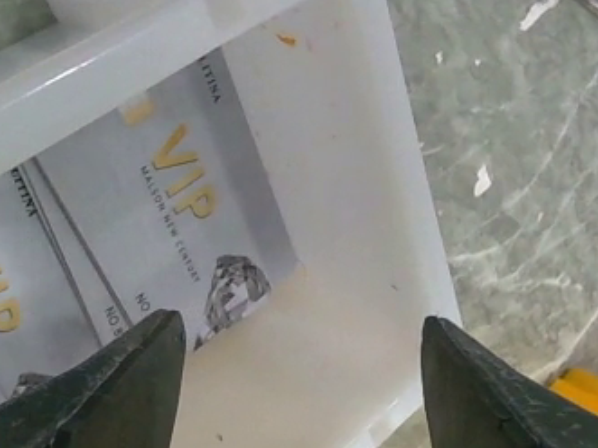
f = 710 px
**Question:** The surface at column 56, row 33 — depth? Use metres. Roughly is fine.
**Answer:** 0.17 m

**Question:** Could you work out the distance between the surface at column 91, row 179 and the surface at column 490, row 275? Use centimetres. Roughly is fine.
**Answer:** 20 cm

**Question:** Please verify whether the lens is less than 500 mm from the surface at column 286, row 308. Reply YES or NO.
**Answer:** YES

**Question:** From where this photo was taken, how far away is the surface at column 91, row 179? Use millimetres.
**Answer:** 196 mm

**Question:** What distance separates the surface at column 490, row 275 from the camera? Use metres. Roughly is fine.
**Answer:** 0.33 m

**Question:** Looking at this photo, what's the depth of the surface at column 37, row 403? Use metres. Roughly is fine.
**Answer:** 0.09 m

